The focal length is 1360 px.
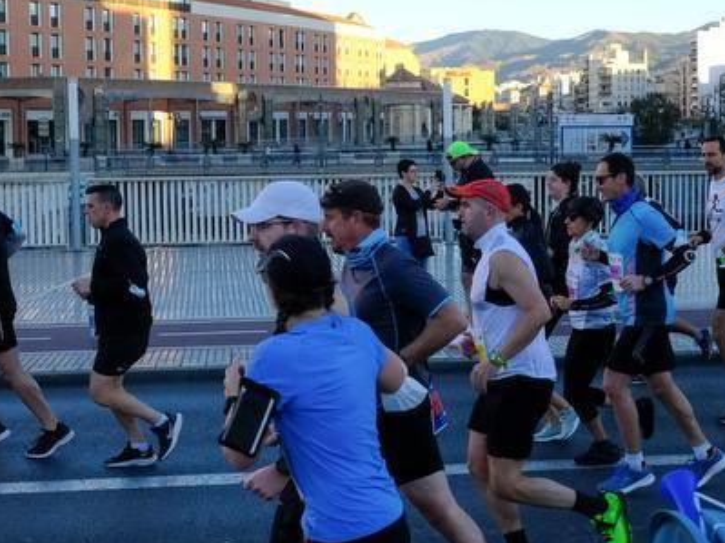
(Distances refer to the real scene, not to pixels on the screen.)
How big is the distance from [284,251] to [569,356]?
13.2ft

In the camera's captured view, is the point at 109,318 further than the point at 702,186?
No

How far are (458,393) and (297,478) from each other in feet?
23.3

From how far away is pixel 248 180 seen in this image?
25368 millimetres

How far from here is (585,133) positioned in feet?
115

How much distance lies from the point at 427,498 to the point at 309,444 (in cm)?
153

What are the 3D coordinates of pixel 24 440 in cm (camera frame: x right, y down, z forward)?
(-231, 115, 959)

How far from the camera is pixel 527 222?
9.20 m

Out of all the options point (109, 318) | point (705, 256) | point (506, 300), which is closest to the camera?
point (506, 300)

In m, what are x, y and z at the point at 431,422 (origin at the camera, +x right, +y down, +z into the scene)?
(0.28, 0.60, 5.53)

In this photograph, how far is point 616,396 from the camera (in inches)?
309

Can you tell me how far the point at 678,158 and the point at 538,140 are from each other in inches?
374

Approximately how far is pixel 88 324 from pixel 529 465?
26.1 feet

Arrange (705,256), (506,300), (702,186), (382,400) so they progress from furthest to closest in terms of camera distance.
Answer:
(702,186)
(705,256)
(506,300)
(382,400)

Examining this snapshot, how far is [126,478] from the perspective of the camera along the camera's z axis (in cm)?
846

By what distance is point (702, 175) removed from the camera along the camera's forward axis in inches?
1034

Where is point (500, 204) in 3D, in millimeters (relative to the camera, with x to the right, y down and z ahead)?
(678, -330, 6611)

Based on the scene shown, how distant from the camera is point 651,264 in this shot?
785cm

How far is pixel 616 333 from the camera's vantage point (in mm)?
7891

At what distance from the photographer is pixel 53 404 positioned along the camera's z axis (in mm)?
10879

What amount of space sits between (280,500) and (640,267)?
3724mm

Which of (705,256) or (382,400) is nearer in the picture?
(382,400)

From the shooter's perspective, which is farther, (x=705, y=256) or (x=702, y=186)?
(x=702, y=186)
